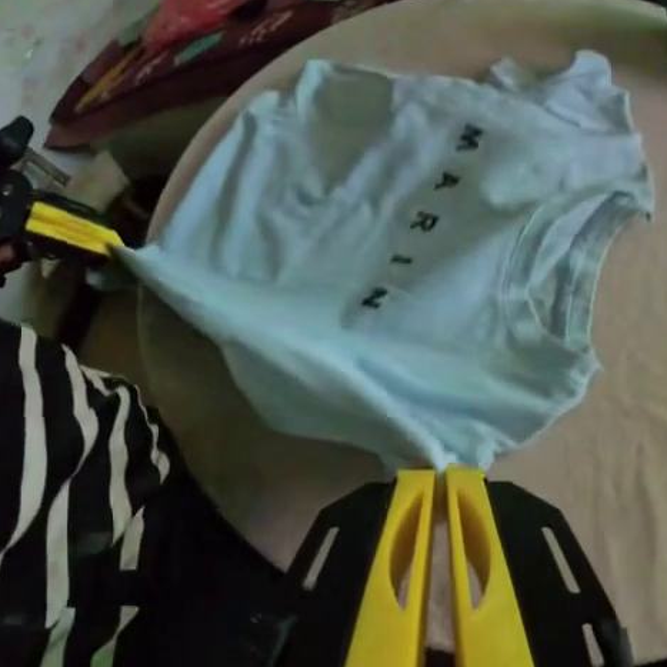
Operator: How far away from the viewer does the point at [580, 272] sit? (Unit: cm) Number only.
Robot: 27.3
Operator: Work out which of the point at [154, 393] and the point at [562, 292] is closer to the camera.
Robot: point at [562, 292]
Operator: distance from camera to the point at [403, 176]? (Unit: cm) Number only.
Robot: 37.2
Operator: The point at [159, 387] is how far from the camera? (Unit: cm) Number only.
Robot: 40.0
